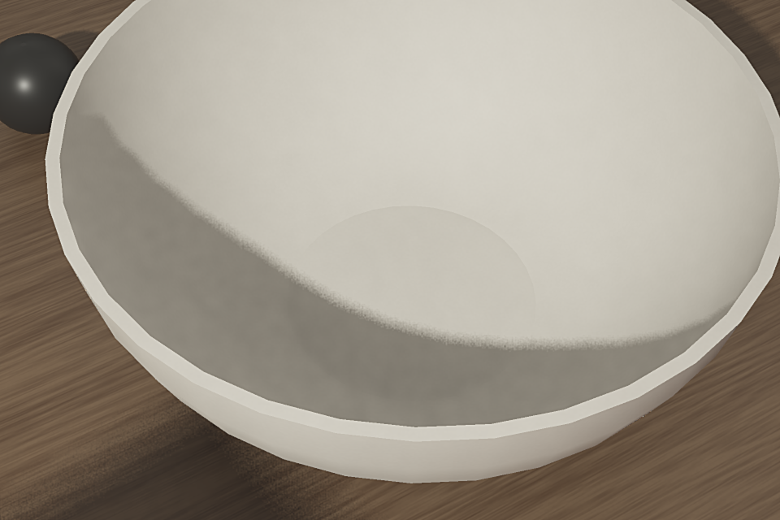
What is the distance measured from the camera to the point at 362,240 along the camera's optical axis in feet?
1.055

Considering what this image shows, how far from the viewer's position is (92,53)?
277mm

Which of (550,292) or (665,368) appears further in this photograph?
(550,292)

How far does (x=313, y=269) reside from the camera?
1.032 ft

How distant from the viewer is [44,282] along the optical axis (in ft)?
1.035

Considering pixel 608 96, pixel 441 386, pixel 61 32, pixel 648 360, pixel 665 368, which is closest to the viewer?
pixel 665 368

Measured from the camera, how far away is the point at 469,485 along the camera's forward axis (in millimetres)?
278

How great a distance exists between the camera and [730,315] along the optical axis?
9.03 inches

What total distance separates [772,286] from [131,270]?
0.556 feet

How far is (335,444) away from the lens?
8.48 inches

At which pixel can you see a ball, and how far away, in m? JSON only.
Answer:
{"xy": [32, 80], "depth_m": 0.331}

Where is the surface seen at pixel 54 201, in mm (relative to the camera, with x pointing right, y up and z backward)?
(-70, 12, -246)

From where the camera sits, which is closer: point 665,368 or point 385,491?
point 665,368

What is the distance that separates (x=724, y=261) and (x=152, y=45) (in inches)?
5.85

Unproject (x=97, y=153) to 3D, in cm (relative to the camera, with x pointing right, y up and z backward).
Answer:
(-6.9, 2.5, -27.8)

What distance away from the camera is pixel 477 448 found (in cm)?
21.4

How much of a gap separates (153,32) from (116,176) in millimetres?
39

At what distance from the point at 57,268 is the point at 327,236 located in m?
0.074
